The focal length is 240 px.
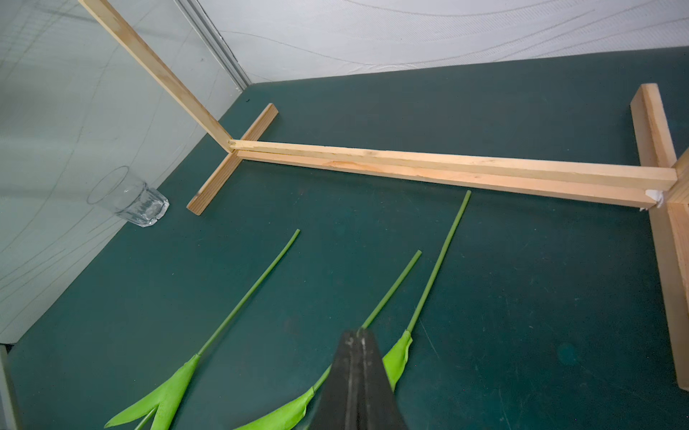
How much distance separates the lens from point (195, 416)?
0.827 ft

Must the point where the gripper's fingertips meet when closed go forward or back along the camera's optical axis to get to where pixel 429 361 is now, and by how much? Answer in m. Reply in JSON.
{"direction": "forward", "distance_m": 0.118}

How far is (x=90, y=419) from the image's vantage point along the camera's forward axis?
0.291 meters

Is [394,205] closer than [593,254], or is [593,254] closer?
[593,254]

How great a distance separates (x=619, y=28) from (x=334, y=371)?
52.8 centimetres

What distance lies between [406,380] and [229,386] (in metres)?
0.188

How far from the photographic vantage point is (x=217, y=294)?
332 millimetres

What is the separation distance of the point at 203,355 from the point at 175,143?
0.528 meters

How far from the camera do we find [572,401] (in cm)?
17.2

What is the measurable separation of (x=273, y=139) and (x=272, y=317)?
13.95 inches

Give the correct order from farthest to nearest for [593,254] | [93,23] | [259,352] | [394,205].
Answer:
[93,23], [394,205], [259,352], [593,254]

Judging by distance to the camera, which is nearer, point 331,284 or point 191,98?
point 331,284

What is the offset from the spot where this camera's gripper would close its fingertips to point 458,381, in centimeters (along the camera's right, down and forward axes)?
(8.7, 8.2, 10.4)

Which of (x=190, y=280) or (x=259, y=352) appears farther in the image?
(x=190, y=280)

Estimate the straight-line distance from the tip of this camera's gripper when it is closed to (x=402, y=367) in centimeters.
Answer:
15.2

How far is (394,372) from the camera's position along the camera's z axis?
0.213 metres

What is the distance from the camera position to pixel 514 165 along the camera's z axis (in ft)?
0.820

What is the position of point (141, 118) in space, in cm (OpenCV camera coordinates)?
(-48.2, -19.3, 55.1)

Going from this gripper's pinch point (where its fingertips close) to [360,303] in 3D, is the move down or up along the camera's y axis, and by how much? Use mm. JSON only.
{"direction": "down", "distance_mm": 45}

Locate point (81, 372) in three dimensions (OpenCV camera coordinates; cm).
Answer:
(-37.5, 21.2, 33.5)

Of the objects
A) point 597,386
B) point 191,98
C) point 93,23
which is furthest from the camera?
point 93,23

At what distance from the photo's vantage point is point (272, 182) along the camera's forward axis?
436mm

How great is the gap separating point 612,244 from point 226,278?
0.436 metres

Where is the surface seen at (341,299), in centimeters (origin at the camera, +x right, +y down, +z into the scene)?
(-1.2, 9.4, 27.0)

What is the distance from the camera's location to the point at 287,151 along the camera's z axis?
407mm

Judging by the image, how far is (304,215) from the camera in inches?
14.25

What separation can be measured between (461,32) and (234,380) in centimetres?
57.6
